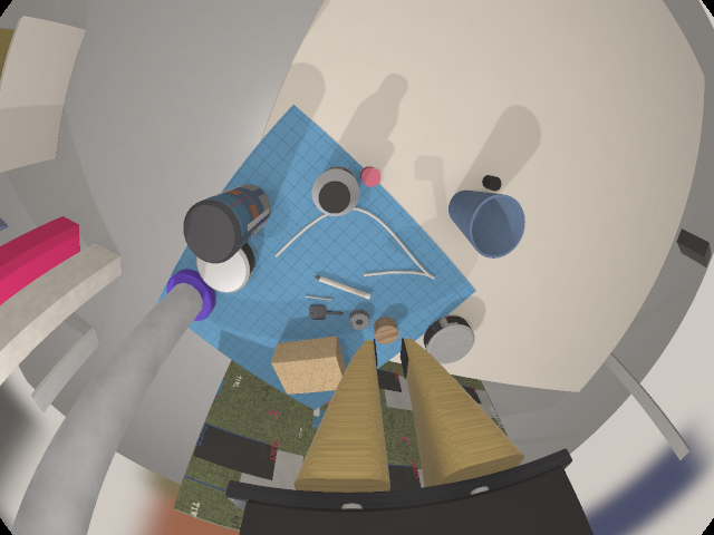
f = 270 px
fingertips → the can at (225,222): 192 mm
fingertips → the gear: 289 mm
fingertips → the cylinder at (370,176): 237 mm
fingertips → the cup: 284 mm
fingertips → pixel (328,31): 367 mm
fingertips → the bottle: 165 mm
